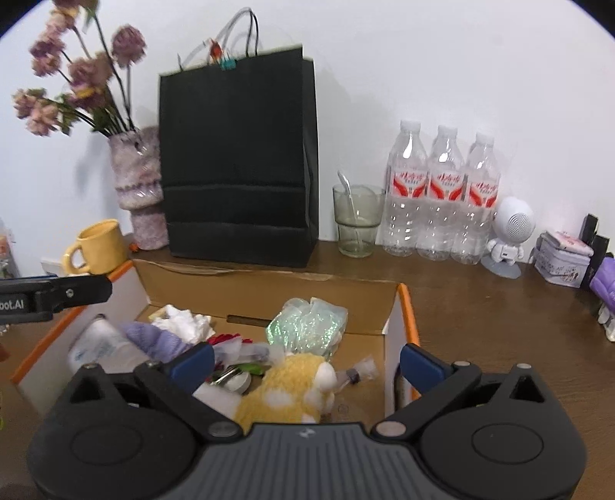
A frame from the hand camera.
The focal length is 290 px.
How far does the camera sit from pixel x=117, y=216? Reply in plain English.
Close to 62.0 centimetres.
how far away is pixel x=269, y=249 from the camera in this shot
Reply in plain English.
It's 43.8 centimetres away.
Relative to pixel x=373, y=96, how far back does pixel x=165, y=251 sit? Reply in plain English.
My estimate is 11.2 centimetres.
